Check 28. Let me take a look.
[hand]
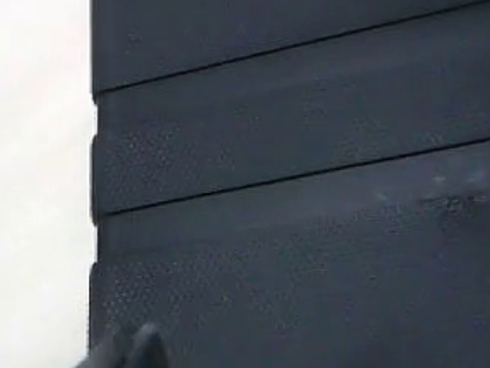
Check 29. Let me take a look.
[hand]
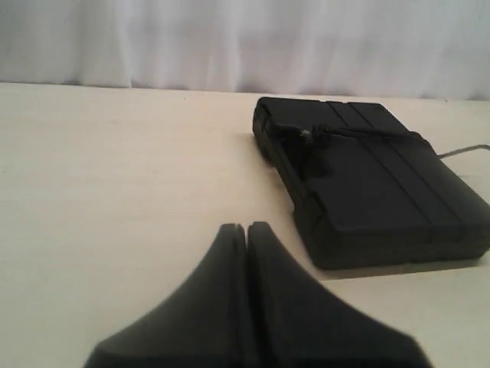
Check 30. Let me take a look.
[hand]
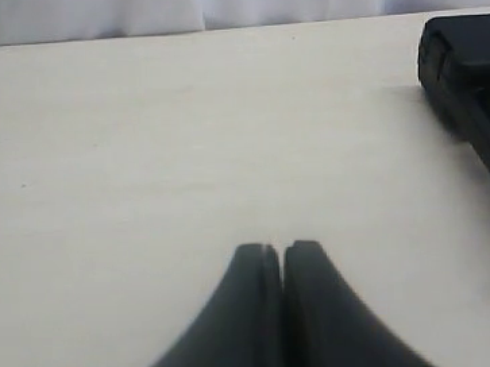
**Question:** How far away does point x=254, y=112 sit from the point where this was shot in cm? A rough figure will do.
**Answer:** about 54cm

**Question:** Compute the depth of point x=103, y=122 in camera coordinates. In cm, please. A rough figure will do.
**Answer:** about 54cm

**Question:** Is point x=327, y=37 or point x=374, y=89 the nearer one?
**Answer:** point x=374, y=89

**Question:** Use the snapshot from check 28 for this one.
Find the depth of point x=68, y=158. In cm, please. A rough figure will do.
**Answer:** about 33cm

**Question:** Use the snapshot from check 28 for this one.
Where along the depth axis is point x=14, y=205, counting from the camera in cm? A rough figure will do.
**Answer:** about 33cm

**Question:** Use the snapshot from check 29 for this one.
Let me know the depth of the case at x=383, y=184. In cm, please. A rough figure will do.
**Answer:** about 42cm

